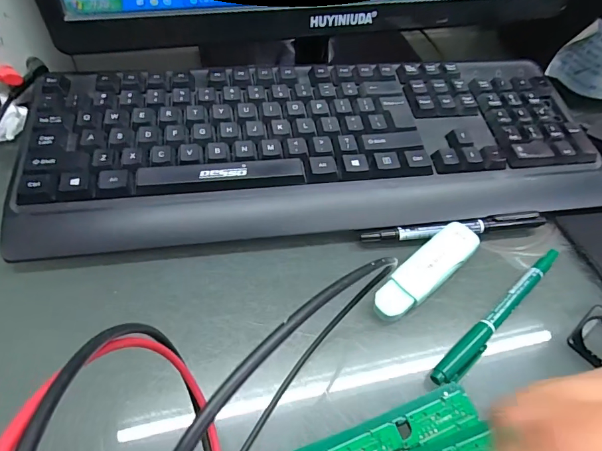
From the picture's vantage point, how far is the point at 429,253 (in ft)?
0.83

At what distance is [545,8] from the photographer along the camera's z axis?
37.1 centimetres

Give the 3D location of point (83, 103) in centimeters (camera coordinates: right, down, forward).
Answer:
(-16.2, -9.0, 28.9)

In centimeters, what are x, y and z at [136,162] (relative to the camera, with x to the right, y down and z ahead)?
(-11.2, -4.2, 26.4)

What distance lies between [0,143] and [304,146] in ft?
0.80

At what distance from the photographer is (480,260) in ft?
0.92

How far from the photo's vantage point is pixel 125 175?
25.9cm

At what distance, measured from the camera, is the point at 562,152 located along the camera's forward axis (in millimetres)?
309

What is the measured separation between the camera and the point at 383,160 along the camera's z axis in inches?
11.30

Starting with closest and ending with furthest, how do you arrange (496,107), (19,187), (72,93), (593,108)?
(19,187) < (72,93) < (496,107) < (593,108)

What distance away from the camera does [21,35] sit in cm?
29.6

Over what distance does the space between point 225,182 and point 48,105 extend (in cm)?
14.7

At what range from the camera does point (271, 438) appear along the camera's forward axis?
196 millimetres

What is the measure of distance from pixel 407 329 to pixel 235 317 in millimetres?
107

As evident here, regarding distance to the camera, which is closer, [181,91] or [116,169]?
[116,169]

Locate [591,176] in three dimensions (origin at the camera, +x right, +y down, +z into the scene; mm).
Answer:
(229, -39, 311)

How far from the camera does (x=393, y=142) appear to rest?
0.975 ft

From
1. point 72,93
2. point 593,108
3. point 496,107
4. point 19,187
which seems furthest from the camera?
point 593,108

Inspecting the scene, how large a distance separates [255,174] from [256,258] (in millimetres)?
58

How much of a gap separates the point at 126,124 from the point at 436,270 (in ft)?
0.78

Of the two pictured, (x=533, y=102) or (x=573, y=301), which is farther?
(x=533, y=102)

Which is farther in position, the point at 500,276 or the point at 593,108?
the point at 593,108

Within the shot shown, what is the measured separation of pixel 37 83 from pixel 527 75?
1.363ft
